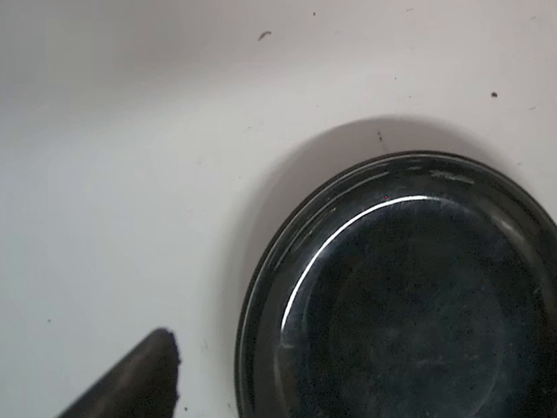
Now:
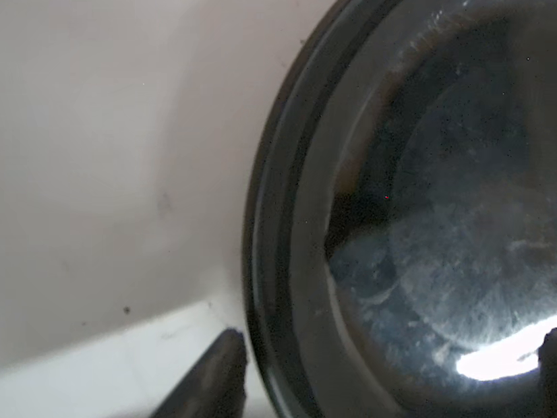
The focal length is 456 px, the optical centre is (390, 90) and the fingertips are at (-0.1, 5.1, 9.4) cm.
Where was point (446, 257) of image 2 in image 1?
[370, 373]
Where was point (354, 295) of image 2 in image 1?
[308, 401]
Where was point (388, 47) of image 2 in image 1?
[315, 245]
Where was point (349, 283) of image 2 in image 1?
[304, 393]
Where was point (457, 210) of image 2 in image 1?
[375, 340]
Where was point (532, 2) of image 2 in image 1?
[401, 206]
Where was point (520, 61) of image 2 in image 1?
[405, 242]
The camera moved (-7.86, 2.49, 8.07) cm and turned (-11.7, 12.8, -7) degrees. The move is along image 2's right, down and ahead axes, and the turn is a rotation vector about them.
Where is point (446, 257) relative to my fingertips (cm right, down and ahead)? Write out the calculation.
Same point in image 1: (370, 373)
Lens distortion: small
With the camera's turn undone = (370, 373) rotated by (11.7, -12.8, 7) degrees = (245, 255)
Disparity in x = 245 − 446 = -201 px
Pixels from centre = 245 − 390 = -145 px
Depth = (focal length × move right − pixels from centre × move ahead) ÷ disparity = (456 × (-7.86) − (-145) × 8.07) ÷ (-201) = (-3584.16 − (-1170.15)) ÷ (-201) = -2414.01 ÷ (-201) = 12.0 cm
Right of the camera ≈ 1.5 cm
Down from the camera ≈ 4.1 cm
Offset = (right, down, depth) − fingertips = (1.5, 4.1, 12.0) − (-0.1, 5.1, 9.4) = (1.6, -1.0, 2.6) cm
Between the fingers? no
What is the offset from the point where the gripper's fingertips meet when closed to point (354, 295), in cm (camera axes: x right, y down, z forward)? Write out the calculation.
Same point in image 1: (308, 401)
Lens distortion: small
With the camera's turn undone = (308, 401) rotated by (11.7, -12.8, 7) degrees = (180, 279)
Disparity in x = 180 − 354 = -174 px
Pixels from centre = 180 − 390 = -210 px
Depth = (focal length × move right − pixels from centre × move ahead) ÷ disparity = (456 × (-7.86) − (-210) × 8.07) ÷ (-174) = (-3584.16 − (-1694.7)) ÷ (-174) = -1889.46 ÷ (-174) = 10.9 cm
Right of the camera ≈ -0.9 cm
Down from the camera ≈ 4.6 cm
Offset = (right, down, depth) − fingertips = (-0.9, 4.6, 10.9) − (-0.1, 5.1, 9.4) = (-0.8, -0.5, 1.5) cm
Between the fingers? no
